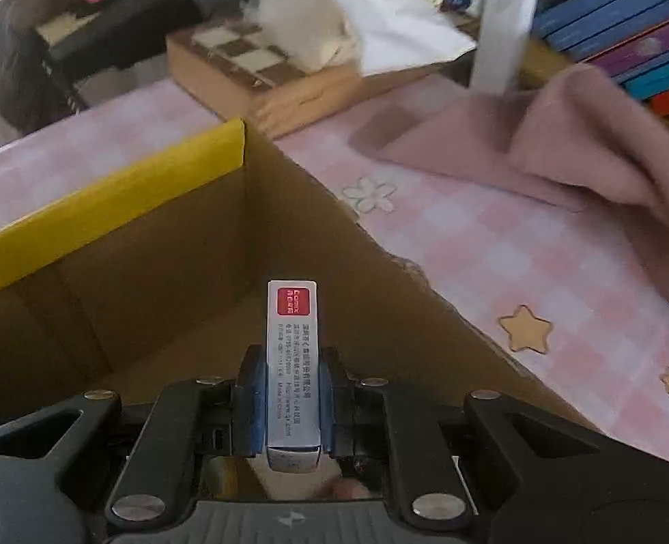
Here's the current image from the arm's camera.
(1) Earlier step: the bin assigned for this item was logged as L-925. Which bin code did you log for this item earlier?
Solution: Bin L-925
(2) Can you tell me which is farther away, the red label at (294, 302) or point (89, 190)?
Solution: point (89, 190)
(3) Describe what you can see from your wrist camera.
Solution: My black gripper is holding a small white box with printed text over an open cardboard box that has a yellow strip along one edge. The cardboard box sits on a pink and white checked cloth decorated with flower and star shapes. Behind it are a wooden box with a checkered top, a dusty pink cloth and some colourful books or boxes.
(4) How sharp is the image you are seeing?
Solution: The image is somewhat soft and grainy, though the main shapes are clear.
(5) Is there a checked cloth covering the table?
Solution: Yes, a pink and white checked cloth covers the table.
